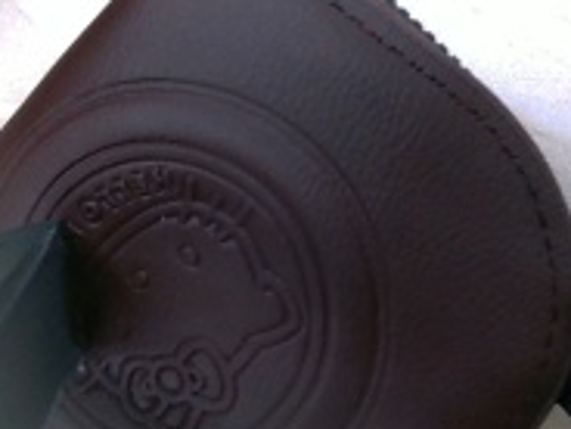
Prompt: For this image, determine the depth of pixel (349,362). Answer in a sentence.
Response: Pixel (349,362) appears at a camera distance of 9.2 cm.

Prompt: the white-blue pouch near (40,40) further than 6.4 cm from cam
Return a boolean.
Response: The camera can't see the white-blue pouch from here.

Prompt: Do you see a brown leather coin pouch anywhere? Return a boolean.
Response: true

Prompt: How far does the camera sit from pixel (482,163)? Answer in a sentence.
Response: The distance between the lens and pixel (482,163) is 8.5 cm.

